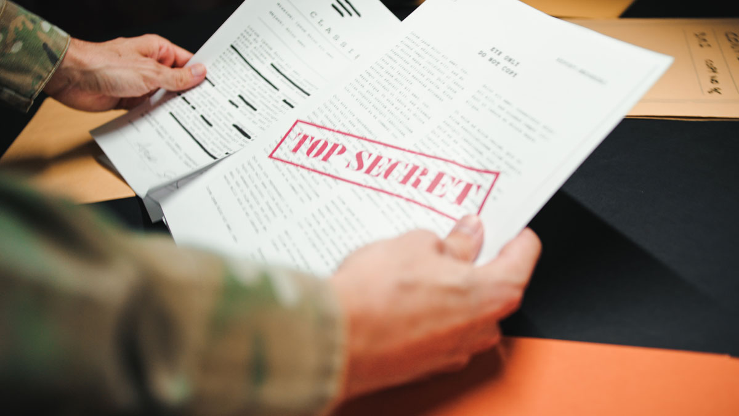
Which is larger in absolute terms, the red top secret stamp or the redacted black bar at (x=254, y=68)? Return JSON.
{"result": "red top secret stamp"}

